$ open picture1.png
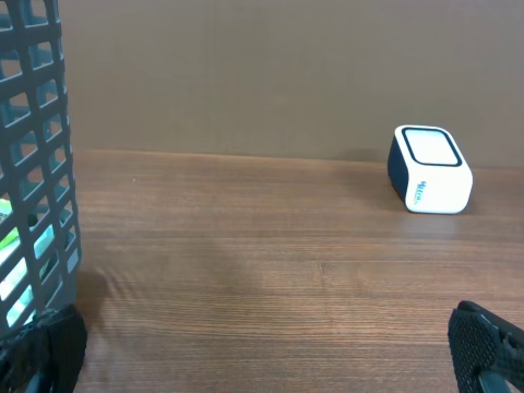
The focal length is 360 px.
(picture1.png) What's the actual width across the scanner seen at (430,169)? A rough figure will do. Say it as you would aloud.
One hundred eleven millimetres.
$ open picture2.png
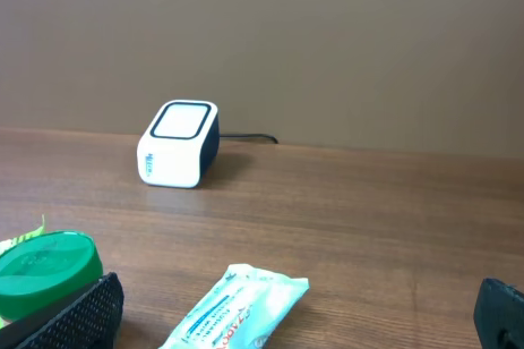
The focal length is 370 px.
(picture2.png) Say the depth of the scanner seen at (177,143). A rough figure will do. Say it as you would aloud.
Four hundred ninety millimetres.
